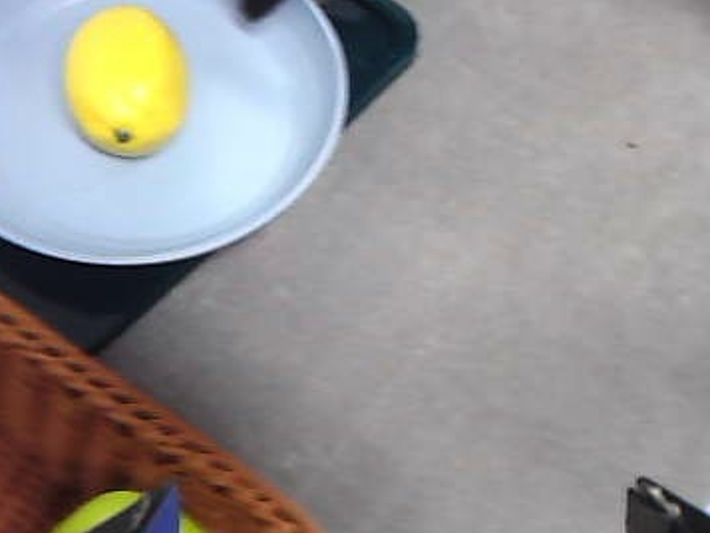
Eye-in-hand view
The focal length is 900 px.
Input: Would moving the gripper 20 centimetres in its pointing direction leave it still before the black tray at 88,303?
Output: Yes.
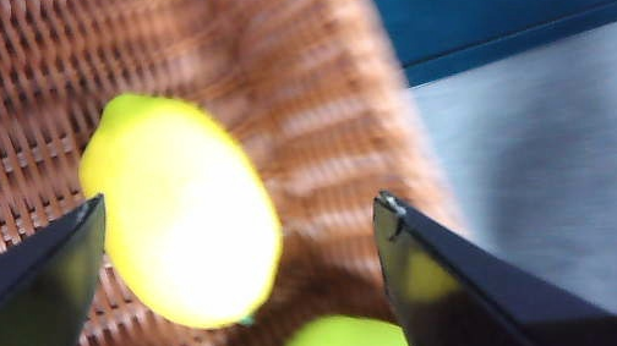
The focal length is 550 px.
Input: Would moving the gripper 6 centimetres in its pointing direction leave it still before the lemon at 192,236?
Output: No.
